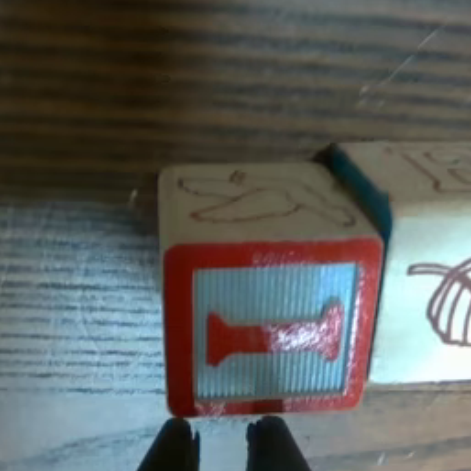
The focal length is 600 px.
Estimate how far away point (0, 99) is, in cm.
9.6
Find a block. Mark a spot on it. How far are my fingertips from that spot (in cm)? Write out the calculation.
Where the fingertips would meet: pixel (209, 450), depth ≈ 9.5 cm
Block: pixel (272, 246), depth ≈ 7.8 cm
Ahead = object depth - fingertip depth = 7.8 - 9.5 = -1.7 cm
Right of the fingertips ≈ 0.8 cm
Down from the fingertips ≈ -3.3 cm
Total distance = √(ahead² + right² + down²) = √((-1.7)² + 0.8² + (-3.3)²) = 3.8 cm
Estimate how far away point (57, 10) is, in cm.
9.1
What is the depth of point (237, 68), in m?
0.097
